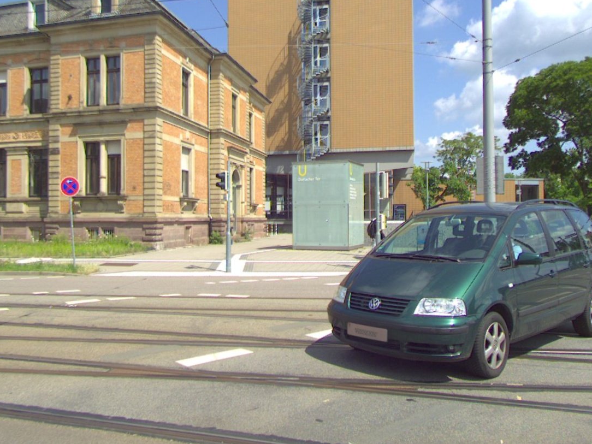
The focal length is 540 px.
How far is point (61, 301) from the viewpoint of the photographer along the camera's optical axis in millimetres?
9928

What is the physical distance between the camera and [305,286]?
13.0 m

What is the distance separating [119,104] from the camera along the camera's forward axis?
25.4m

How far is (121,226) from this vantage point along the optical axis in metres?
25.3

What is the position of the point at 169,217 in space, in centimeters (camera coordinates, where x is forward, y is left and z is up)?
(2624, 626, 24)

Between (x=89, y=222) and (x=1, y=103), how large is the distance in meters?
8.92

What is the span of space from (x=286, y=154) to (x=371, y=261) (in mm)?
46679

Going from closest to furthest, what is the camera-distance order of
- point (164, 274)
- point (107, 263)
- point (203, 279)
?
point (203, 279) < point (164, 274) < point (107, 263)

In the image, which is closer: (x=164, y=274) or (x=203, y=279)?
(x=203, y=279)

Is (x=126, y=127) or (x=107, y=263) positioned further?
(x=126, y=127)

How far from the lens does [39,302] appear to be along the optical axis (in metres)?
9.78

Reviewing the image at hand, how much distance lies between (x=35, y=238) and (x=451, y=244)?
83.5ft

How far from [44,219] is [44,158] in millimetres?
3516

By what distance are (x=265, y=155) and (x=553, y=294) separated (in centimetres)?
3889

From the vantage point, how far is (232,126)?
1335 inches

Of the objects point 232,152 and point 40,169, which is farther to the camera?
point 232,152

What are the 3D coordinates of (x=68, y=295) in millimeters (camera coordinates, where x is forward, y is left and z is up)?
(10683, 4618, -1429)

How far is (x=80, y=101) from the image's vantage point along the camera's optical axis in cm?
2585

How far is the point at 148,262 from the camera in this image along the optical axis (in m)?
19.2

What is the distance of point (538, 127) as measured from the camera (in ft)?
224

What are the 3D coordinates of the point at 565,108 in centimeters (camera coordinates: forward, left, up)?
(6735, -3195, 1305)

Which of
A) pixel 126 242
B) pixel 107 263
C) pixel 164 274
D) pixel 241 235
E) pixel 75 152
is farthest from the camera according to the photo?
pixel 241 235

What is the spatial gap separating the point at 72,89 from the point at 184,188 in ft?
24.9
